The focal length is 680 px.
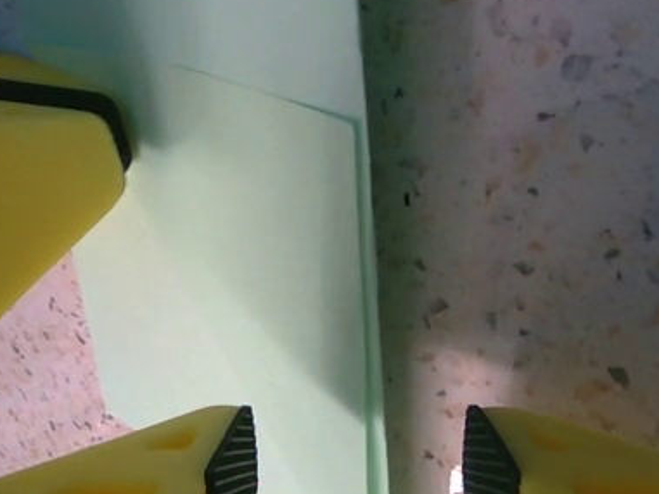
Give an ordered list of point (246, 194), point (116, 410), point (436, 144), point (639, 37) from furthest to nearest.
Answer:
point (116, 410)
point (246, 194)
point (436, 144)
point (639, 37)

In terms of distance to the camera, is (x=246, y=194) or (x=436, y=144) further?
(x=246, y=194)

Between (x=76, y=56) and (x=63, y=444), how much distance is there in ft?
0.405

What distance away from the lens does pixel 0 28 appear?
14.1cm

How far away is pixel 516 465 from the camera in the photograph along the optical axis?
7.1cm

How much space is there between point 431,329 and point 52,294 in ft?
0.357

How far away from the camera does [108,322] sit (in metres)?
0.160

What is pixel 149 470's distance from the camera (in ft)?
0.241

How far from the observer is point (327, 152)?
10.0 cm

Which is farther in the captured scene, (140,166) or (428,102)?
(140,166)

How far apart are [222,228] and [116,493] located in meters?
0.057

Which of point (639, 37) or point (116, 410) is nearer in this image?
point (639, 37)

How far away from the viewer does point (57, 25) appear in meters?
0.129

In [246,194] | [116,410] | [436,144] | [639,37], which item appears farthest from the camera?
[116,410]

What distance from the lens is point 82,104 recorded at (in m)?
0.123

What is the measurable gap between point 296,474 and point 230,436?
6.0 centimetres

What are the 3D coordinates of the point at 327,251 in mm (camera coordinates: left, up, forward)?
(0, -1, 108)

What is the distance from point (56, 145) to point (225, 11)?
1.28 inches

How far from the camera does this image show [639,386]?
8.6cm

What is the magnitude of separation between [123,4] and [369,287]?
2.54 inches

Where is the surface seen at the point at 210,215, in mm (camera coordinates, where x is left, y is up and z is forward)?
(21, 6, 122)

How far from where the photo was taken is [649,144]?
73mm

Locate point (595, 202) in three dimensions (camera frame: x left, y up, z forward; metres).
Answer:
(-0.032, 0.005, 0.080)
